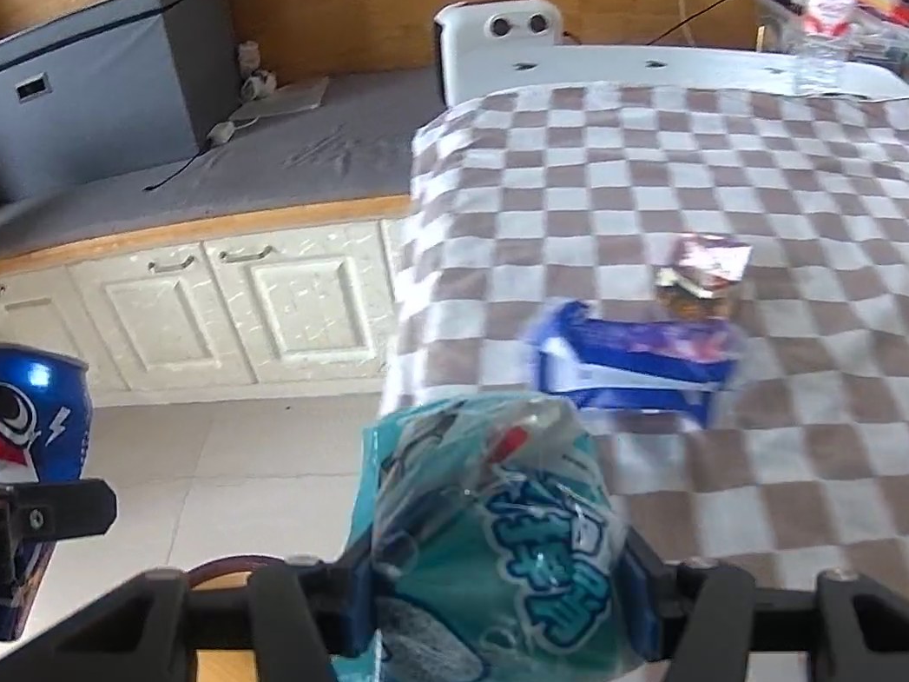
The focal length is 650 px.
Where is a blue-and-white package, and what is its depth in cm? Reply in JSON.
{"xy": [648, 367], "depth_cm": 33.0}
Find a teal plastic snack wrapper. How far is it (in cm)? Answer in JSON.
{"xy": [484, 508], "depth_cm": 11.5}
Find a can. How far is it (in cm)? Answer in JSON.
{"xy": [26, 398], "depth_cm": 17.9}
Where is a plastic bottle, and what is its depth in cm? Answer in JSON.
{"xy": [822, 53], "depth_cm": 63.7}
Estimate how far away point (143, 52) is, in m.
0.984
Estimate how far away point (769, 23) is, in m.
1.219
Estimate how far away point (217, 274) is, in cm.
113.3
